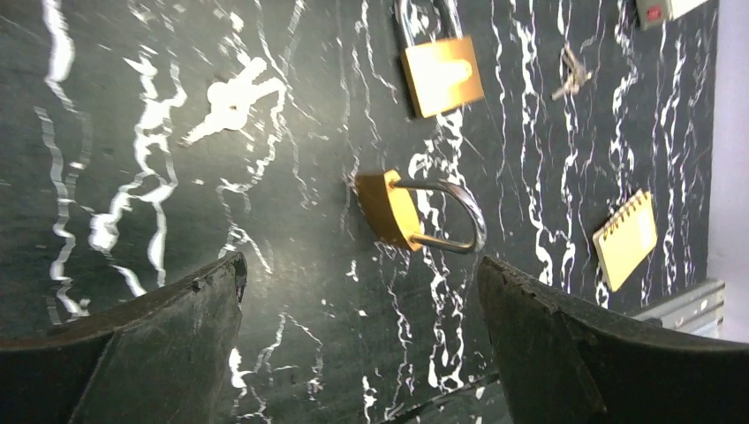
A time-of-flight sensor at the camera times light round trips. Which gives the longer round trip: the brass padlock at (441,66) or the yellow spiral notepad? Answer: the yellow spiral notepad
Suppose we store range-from-camera for the yellow spiral notepad and the brass padlock. Which gets the maximum of the two ranges, the yellow spiral notepad or the brass padlock? Answer: the yellow spiral notepad
After mirroring the image top-to-bottom, on which side of the gripper, left or right, would the yellow spiral notepad sit? Answer: right
Suppose a light puff of air blows the brass padlock slightly toward the camera's right. Do the brass padlock and the yellow spiral notepad end up further apart or closer together? Answer: closer together
Sweeping your gaze up the frame from its lower edge, which would you notice first, the yellow spiral notepad or the brass padlock? Answer: the yellow spiral notepad
In a 180-degree rotated copy of this photo, is the gripper to the left of the brass padlock? Answer: no
